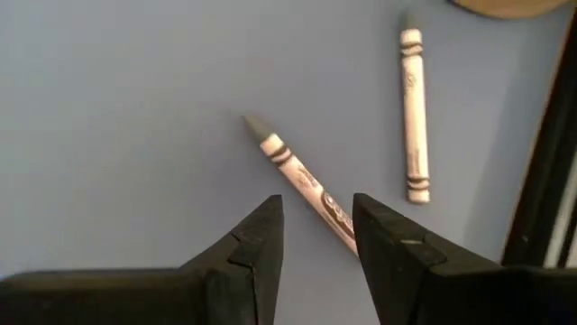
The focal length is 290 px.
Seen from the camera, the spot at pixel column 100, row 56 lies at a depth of 4.4 in.
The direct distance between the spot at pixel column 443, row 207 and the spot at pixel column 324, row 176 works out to 2.5 in.
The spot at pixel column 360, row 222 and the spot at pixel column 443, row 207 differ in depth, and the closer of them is the spot at pixel column 360, row 222.
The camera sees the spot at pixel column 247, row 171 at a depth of 4.9 in.
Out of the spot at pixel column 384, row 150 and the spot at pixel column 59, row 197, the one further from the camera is the spot at pixel column 384, row 150.
